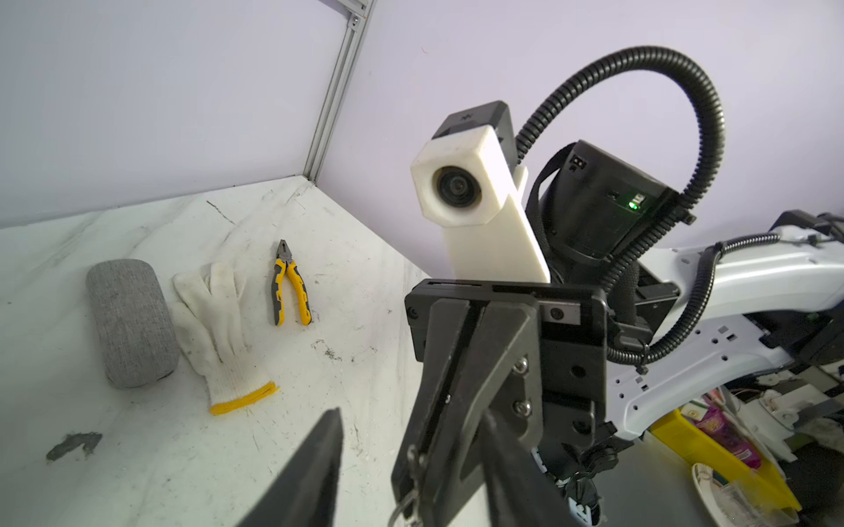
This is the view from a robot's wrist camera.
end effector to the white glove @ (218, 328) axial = 24 cm
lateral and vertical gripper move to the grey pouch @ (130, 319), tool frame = 30 cm left; 11 cm down
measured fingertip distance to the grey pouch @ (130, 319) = 37 cm
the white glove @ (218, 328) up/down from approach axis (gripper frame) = 15 cm down
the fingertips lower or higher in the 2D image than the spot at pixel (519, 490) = Higher
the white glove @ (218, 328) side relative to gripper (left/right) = Left
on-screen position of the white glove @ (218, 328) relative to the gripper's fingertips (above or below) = Above
